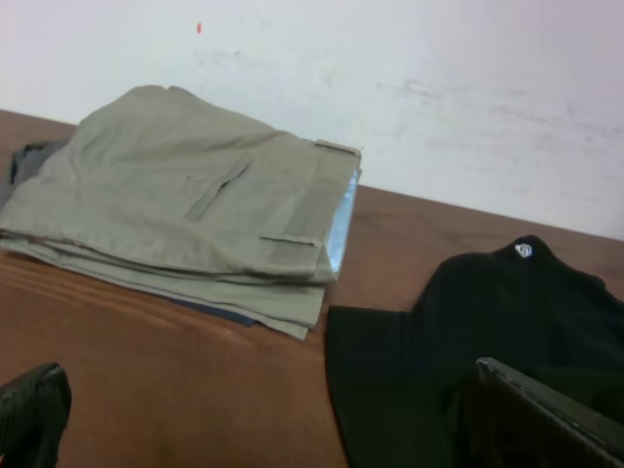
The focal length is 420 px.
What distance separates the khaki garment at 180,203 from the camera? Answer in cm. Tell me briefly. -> Depth: 36.9 cm.
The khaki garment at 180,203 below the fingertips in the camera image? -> No.
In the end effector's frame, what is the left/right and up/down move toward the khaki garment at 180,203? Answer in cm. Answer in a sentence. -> Aligning the claw with the khaki garment at 180,203 in the gripper frame takes 7.7 cm left and 6.5 cm down.
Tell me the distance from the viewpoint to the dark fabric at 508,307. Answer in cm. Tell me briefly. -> About 39.6 cm from the camera.
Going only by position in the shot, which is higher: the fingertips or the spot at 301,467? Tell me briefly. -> In the shot, the fingertips appear higher than the spot at 301,467.
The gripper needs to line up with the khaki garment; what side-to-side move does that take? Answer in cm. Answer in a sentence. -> It comes to 7.7 cm left.
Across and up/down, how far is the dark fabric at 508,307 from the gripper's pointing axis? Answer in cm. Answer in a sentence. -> Aligning the claw with the dark fabric at 508,307 in the gripper frame takes 22.7 cm right and 16.3 cm down.
